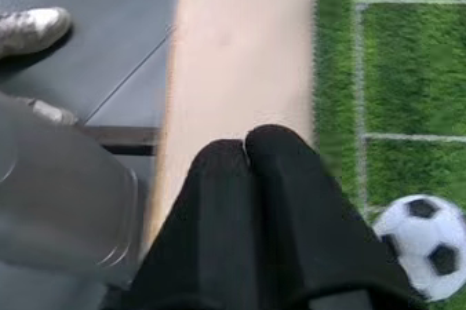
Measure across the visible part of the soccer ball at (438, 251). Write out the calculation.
Real size: about 2.2 cm
Edges: (402, 199), (463, 286)
Size in the image = sqrt((463 - 402)^2 + (286 - 199)^2) = 106 px
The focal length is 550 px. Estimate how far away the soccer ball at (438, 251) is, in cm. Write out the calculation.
Depth = focal length * real size / size in the image = 550 * 2.2 / 106 = 11.4 cm
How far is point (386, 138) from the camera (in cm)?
14.8
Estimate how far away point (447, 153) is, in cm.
14.4
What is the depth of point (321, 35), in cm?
16.6
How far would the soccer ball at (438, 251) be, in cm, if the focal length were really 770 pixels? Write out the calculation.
Depth = focal length * real size / size in the image = 770 * 2.2 / 106 = 16.0 cm
